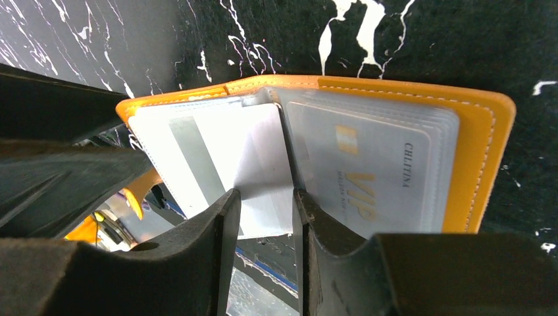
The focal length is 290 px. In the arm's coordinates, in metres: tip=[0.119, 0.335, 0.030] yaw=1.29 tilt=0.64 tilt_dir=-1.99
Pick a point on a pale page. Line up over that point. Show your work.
Pale page: pixel (263, 158)
Going straight down, the gripper lands at: (265, 193)
Gap right in the image ~ -0.002 m
Gap up in the image ~ 0.023 m
Image right, in the arm's axes = (cos(yaw), sin(yaw)) = (cos(1.29), sin(1.29)) = (0.277, 0.961)
Image up, in the arm's axes = (-sin(yaw), cos(yaw)) = (-0.961, 0.277)
Move = gap right * image right + gap up * image up = -0.002 * (0.277, 0.961) + 0.023 * (-0.961, 0.277) = (-0.023, 0.004) m
Goal = tip + move = (0.119, 0.335) + (-0.023, 0.004) = (0.096, 0.339) m
Distance to move = sqrt((-0.023)**2 + 0.004**2) = 0.023 m
Lined up already (within 0.02 m)? 0.023 >= 0.02, so no
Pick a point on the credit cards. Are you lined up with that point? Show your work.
Credit cards: pixel (368, 171)
Going straight down, the gripper lands at: (265, 193)
Gap right in the image ~ 0.046 m
Gap up in the image ~ 0.040 m
Image right, in the arm's axes = (cos(yaw), sin(yaw)) = (cos(1.29), sin(1.29)) = (0.277, 0.961)
Image up, in the arm's axes = (-sin(yaw), cos(yaw)) = (-0.961, 0.277)
Move = gap right * image right + gap up * image up = 0.046 * (0.277, 0.961) + 0.040 * (-0.961, 0.277) = (-0.026, 0.055) m
Goal = tip + move = (0.119, 0.335) + (-0.026, 0.055) = (0.093, 0.390) m
Distance to move = sqrt((-0.026)**2 + 0.055**2) = 0.061 m
Lined up (within 0.02 m)? 0.061 >= 0.02, so no
